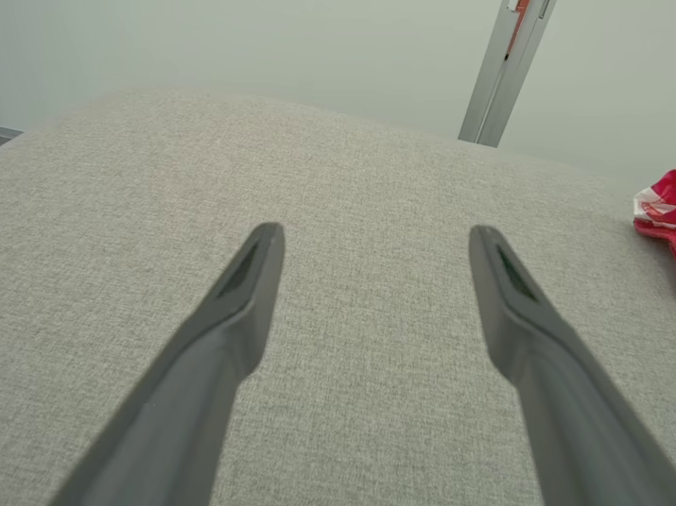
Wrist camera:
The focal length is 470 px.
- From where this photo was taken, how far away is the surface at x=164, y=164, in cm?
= 33.7
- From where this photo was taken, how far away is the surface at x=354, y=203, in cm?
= 32.6
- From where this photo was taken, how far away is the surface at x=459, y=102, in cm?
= 74.1
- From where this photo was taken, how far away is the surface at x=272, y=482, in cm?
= 18.5
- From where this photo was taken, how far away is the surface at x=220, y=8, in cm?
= 71.0
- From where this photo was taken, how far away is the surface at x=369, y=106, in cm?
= 76.6
